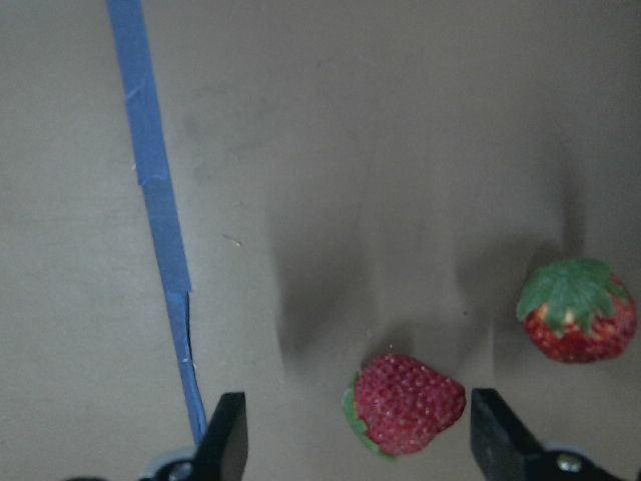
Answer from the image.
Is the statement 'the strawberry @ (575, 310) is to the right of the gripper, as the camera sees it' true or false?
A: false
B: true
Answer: B
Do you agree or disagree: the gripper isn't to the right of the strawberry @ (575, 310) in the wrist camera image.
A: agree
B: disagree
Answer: A
